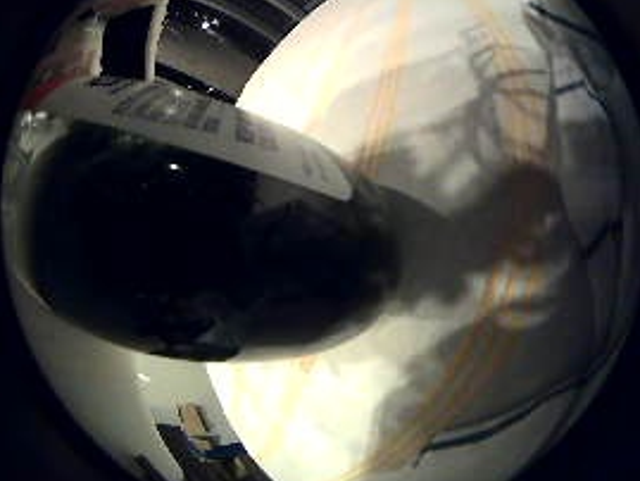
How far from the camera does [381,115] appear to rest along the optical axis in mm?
75

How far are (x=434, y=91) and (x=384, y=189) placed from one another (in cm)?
5.4

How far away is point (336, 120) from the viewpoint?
3.94 inches

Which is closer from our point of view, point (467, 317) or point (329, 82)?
point (467, 317)

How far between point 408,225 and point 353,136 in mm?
59

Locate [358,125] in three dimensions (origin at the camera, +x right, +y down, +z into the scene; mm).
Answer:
(21, -64, 86)

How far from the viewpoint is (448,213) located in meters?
0.05

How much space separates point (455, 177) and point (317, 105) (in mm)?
124

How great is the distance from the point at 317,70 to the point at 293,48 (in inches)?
11.38

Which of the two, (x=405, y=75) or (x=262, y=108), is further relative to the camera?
(x=262, y=108)

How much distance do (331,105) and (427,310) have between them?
13.5 cm

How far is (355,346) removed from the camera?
6.8 centimetres

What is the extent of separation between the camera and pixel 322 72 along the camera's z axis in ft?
0.43

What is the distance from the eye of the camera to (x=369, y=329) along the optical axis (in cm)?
6.5

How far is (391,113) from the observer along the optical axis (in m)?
0.07

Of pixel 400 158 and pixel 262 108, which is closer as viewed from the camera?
pixel 400 158

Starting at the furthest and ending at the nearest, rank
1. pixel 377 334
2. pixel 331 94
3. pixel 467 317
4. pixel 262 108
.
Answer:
pixel 262 108 → pixel 331 94 → pixel 377 334 → pixel 467 317

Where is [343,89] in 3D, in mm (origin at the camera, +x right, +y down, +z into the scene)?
(17, -108, 101)

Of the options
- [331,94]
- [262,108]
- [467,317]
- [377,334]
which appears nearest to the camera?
[467,317]

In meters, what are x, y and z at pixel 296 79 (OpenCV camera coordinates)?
(-0.034, -0.207, 0.176)

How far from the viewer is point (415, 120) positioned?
0.06 m

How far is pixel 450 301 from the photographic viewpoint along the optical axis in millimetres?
47
